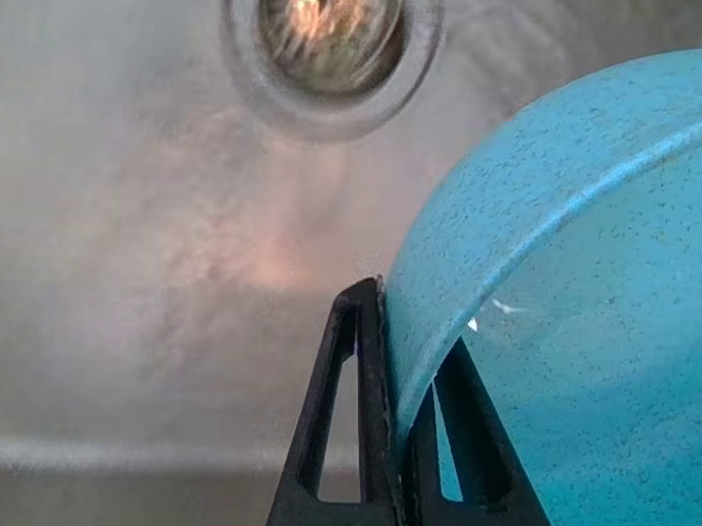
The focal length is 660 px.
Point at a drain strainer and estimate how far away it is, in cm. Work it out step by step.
Pixel: (329, 17)
Edges: (227, 48), (433, 48)
Apparent size = 433 − 227 = 206 px
True size ≈ 11.3 cm
Depth = focal length × true size ÷ apparent size = 660 × 11.3 ÷ 206 = 36.2 cm
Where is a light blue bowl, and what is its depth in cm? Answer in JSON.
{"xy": [686, 251], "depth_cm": 14.3}
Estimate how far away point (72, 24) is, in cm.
31.4
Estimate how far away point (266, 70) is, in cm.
34.4
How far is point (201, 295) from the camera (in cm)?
38.3
